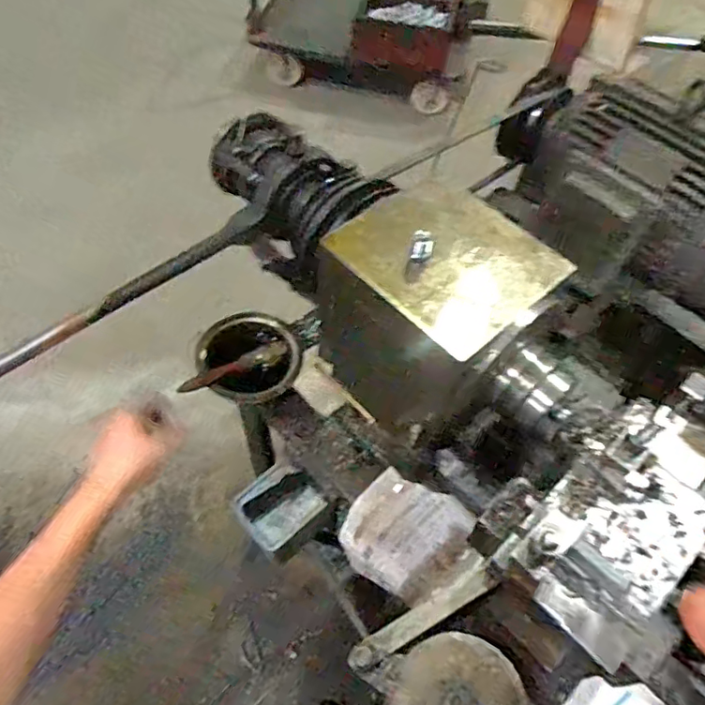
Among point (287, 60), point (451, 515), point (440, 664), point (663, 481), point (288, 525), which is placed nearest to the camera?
point (440, 664)

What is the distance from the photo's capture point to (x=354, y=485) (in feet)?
2.352

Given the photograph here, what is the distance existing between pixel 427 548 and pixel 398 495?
0.224 ft

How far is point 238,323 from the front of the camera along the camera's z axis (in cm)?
70.4

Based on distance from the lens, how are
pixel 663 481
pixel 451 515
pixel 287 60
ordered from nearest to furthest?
pixel 663 481, pixel 451 515, pixel 287 60

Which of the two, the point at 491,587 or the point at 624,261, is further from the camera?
the point at 624,261

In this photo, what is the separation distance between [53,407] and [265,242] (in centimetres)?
29.0

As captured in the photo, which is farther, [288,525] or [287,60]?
[287,60]

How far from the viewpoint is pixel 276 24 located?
2.470 m

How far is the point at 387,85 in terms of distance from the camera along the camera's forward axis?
2546mm

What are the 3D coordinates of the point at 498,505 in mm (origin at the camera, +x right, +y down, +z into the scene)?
(138, 145, 532)

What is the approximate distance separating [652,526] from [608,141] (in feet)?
1.431

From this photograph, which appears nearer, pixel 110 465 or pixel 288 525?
pixel 110 465

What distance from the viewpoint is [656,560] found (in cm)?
45.6

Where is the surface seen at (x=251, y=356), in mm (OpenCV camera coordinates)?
(-132, 6, 734)

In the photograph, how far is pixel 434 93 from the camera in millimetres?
2444

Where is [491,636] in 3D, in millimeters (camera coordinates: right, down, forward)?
(113, 231, 456)

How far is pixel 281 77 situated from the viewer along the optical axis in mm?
2655

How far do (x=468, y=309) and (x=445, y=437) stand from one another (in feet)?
0.594

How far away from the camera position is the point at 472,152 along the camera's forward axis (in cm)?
141.0

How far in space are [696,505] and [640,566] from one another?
0.077 m

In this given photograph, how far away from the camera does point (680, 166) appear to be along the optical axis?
25.13 inches

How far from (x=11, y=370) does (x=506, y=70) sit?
1454mm
